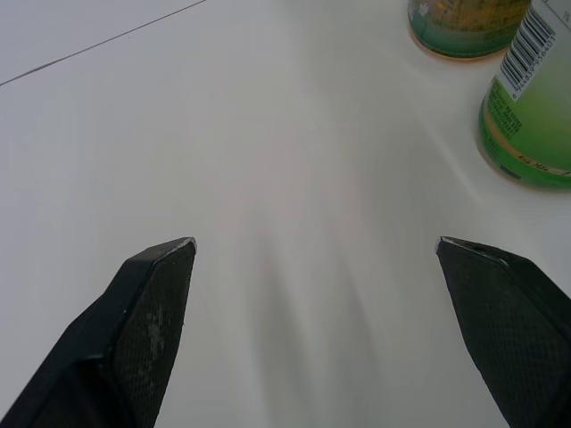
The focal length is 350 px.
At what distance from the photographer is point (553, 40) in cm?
10.7

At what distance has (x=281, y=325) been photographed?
155 millimetres

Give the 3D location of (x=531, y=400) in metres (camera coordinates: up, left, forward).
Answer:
(-0.034, -0.045, 0.064)

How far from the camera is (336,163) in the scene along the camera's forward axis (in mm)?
177

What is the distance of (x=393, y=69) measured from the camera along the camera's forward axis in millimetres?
190

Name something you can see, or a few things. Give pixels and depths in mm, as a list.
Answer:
- green-capped bottle [527, 125]: 131 mm

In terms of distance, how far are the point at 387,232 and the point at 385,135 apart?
2.03 inches

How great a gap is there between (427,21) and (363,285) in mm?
134

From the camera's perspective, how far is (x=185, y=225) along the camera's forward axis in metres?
0.183

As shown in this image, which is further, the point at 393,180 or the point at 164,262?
the point at 393,180

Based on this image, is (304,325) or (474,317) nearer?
(474,317)

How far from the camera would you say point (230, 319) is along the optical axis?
160 millimetres

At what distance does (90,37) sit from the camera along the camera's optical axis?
0.830ft

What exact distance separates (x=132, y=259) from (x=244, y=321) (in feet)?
0.299

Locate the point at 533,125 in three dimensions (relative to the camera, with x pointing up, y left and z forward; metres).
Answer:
(0.034, -0.091, 0.129)

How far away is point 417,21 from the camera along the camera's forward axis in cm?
18.1

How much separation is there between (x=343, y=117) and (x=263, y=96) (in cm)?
4.9
